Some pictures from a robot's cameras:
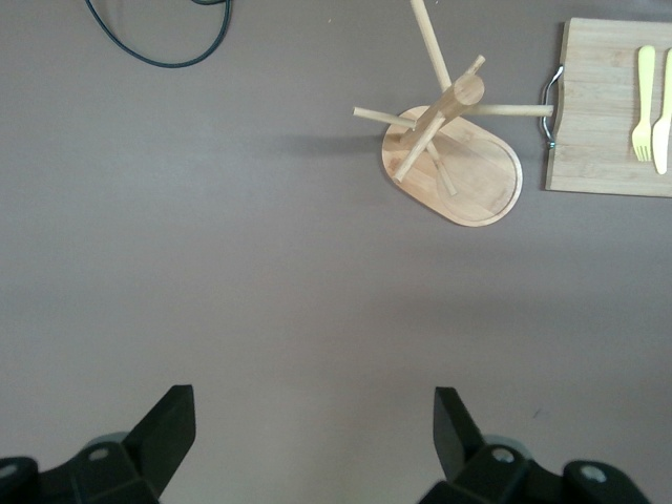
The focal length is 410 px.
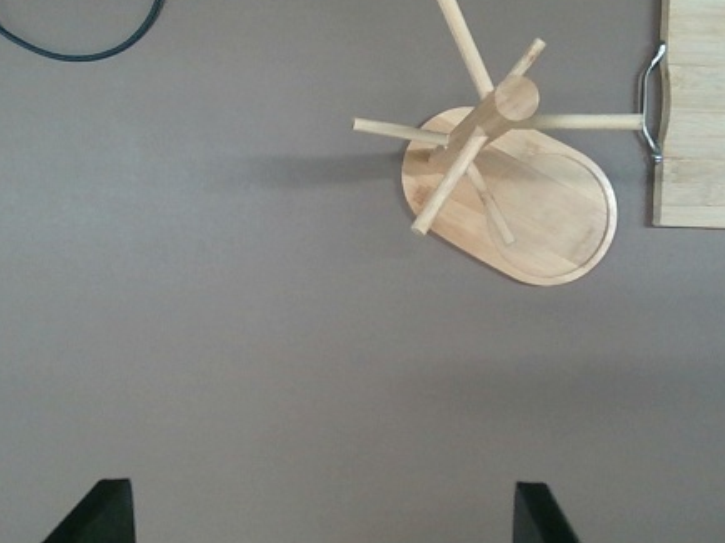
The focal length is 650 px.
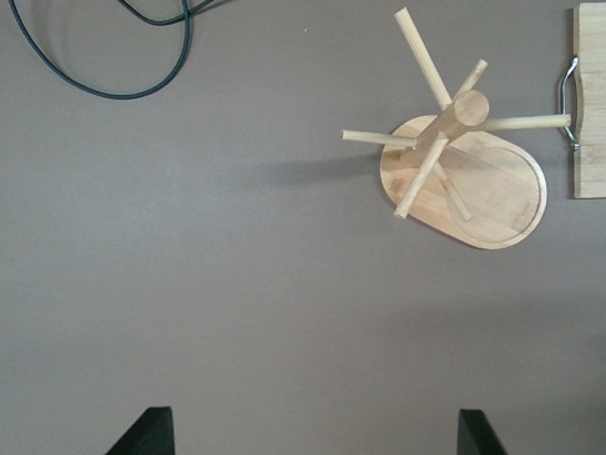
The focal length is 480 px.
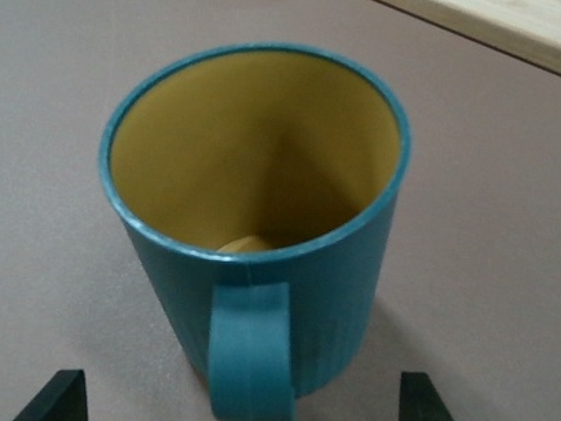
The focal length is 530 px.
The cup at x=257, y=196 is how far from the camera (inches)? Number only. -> 8.4
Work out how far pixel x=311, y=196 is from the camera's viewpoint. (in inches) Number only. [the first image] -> 24.2
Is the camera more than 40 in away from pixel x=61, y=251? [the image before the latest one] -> no
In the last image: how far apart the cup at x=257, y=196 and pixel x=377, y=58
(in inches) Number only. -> 6.2
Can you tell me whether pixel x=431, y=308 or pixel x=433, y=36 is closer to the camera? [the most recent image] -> pixel x=431, y=308
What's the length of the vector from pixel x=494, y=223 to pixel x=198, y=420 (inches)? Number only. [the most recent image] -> 6.0
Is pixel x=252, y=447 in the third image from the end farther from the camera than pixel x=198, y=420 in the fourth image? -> yes
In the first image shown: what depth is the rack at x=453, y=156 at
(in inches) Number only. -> 23.5
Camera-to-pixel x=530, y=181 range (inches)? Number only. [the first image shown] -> 24.1
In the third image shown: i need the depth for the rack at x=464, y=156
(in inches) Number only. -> 23.5
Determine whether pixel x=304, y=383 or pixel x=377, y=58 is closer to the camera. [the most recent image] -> pixel x=304, y=383
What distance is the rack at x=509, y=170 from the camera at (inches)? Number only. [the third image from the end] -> 24.6
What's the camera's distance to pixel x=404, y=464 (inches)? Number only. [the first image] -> 26.4
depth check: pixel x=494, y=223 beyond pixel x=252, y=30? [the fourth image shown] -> no
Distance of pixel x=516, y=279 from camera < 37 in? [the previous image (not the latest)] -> yes
